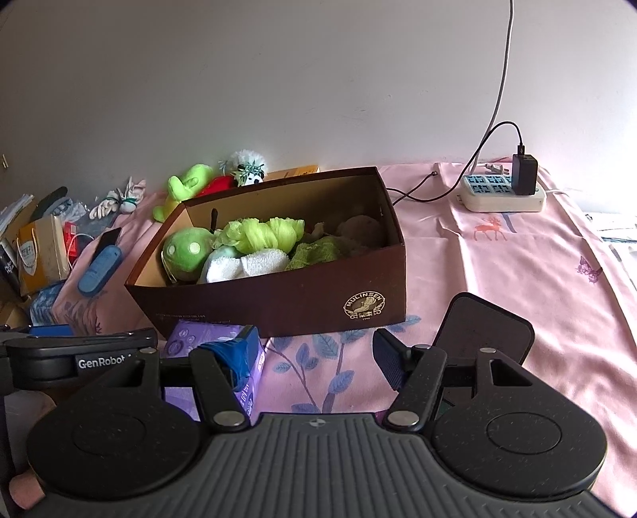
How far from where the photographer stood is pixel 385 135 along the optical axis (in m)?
0.643

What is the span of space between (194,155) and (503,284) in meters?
0.787

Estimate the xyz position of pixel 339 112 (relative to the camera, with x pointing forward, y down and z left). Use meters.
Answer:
(0.625, -0.340, -0.048)

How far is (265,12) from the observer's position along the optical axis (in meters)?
0.484

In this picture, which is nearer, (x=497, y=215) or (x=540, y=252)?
(x=540, y=252)

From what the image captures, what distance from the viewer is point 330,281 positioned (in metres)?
0.279

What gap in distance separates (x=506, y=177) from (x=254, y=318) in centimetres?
52.6

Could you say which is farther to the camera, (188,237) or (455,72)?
(455,72)

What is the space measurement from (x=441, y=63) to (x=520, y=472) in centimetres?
70.5

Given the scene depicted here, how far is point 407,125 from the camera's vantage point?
61.7 centimetres

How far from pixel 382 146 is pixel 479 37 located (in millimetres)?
372

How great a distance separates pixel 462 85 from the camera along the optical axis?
52.8cm

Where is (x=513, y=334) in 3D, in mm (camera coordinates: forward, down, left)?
(172, 53, -137)

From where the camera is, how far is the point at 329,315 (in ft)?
1.032

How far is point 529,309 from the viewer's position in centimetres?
29.8

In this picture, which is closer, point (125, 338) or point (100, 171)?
point (125, 338)

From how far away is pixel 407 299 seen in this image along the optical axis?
35.9 cm

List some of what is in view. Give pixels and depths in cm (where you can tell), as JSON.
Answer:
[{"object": "green ball plush", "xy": [184, 248], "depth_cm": 36.7}, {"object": "brown cardboard box", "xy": [278, 302], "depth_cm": 29.6}, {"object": "purple packet", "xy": [207, 339]}, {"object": "lime plush", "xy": [183, 187], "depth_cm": 64.4}, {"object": "white plush", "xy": [249, 167], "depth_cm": 67.2}, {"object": "white towel", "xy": [247, 262], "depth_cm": 33.0}]
